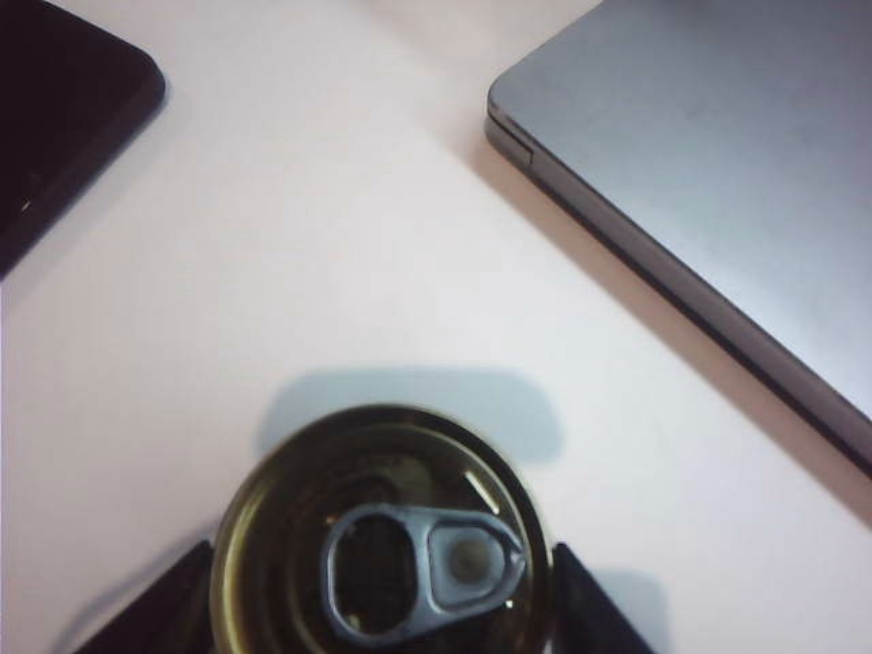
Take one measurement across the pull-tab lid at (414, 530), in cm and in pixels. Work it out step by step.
Physical span ≈ 5.3 cm
Opposite edges: (220, 530), (541, 530)
Apparent span = 541 − 220 = 321 px
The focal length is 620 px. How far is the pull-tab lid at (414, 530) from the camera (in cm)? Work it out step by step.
Depth = focal length × physical span / apparent span = 620 × 5.3 / 321 = 10.2 cm
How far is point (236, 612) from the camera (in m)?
0.097
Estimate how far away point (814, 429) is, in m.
0.178
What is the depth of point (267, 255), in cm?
20.3
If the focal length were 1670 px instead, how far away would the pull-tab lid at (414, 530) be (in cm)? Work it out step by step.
Depth = focal length × physical span / apparent span = 1670 × 5.3 / 321 = 27.6 cm
